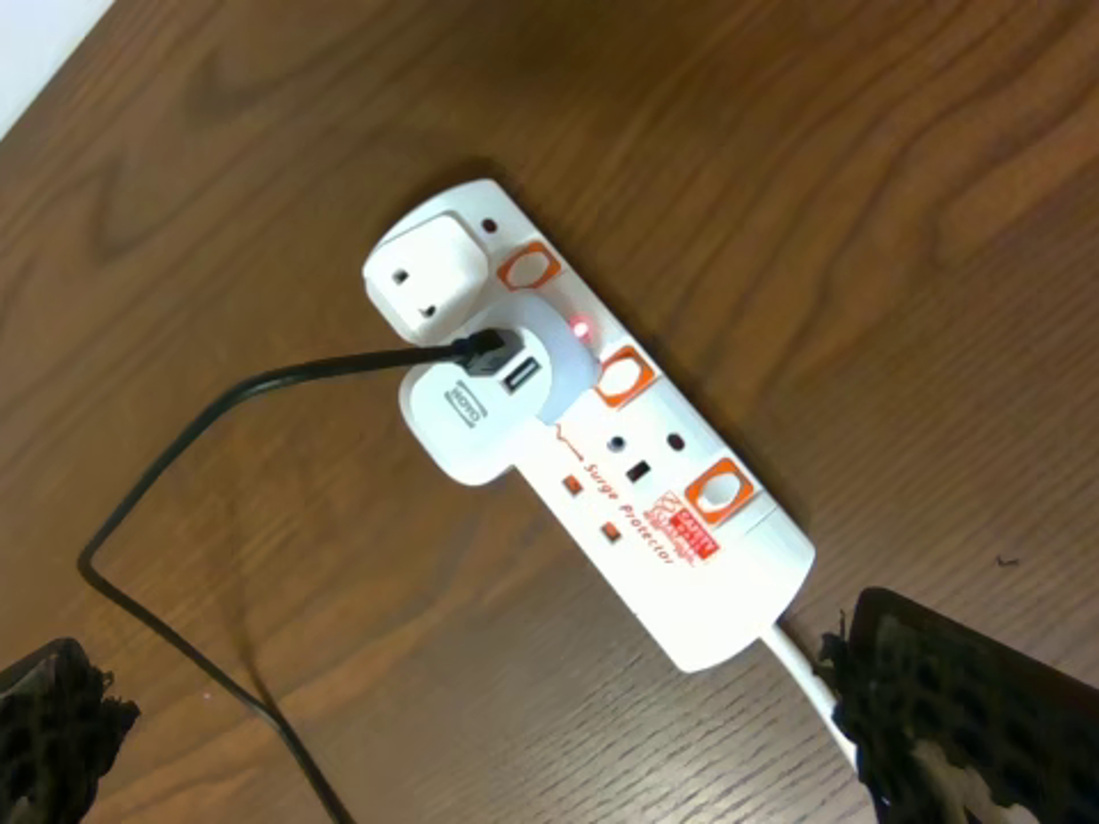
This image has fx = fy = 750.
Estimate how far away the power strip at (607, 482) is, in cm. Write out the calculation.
True size ≈ 20.6 cm
Endpoints: (389, 232), (748, 643)
Apparent size = sqrt((748 - 389)^2 + (643 - 232)^2) = 546 px
Distance from the camera = focal length * true size / apparent size = 750 * 20.6 / 546 = 28.3 cm
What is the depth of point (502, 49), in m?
0.316
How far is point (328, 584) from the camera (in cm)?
34.2
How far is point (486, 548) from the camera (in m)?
0.318
